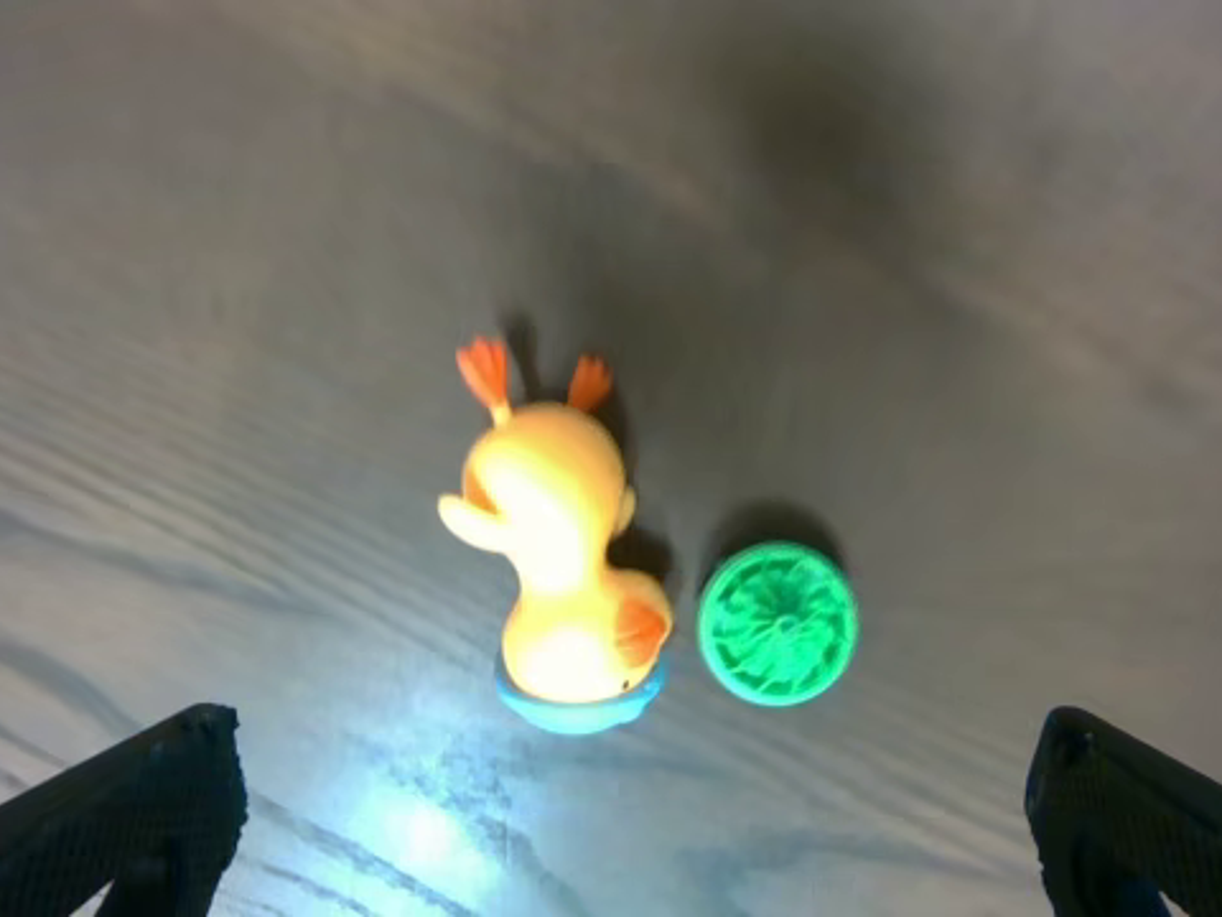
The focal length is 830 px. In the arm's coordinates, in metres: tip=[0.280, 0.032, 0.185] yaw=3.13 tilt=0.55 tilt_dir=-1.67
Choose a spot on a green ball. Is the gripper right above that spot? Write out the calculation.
Green ball: pixel (780, 602)
Going straight down, the gripper lands at: (592, 622)
Gap right in the image ≈ 0.061 m
Gap up in the image ≈ 0.005 m
Image right, in the arm's axes = (cos(yaw), sin(yaw)) = (cos(3.13), sin(3.13)) = (-1.000, 0.012)
Image up, in the arm's axes = (-sin(yaw), cos(yaw)) = (-0.012, -1.000)
Move = gap right × image right + gap up × image up = 0.061 × (-1.000, 0.012) + 0.005 × (-0.012, -1.000) = (-0.061, -0.004) m
New position = tip + move = (0.280, 0.032) + (-0.061, -0.004) = (0.219, 0.028) m
Distance to move = √((-0.061)² + (-0.004)²) = 0.061 m
Lined up (within 0.02 m)? 0.061 ≥ 0.02, so no
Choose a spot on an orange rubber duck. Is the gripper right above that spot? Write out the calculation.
Orange rubber duck: pixel (543, 508)
Going straight down, the gripper lands at: (592, 622)
Gap right in the image ≈ -0.015 m
Gap up in the image ≈ 0.034 m
Image right, in the arm's axes = (cos(yaw), sin(yaw)) = (cos(3.13), sin(3.13)) = (-1.000, 0.012)
Image up, in the arm's axes = (-sin(yaw), cos(yaw)) = (-0.012, -1.000)
Move = gap right × image right + gap up × image up = -0.015 × (-1.000, 0.012) + 0.034 × (-0.012, -1.000) = (0.015, -0.034) m
New position = tip + move = (0.280, 0.032) + (0.015, -0.034) = (0.295, -0.002) m
Distance to move = √(0.015² + (-0.034)²) = 0.037 m
Lined up (within 0.02 m)? 0.037 ≥ 0.02, so no
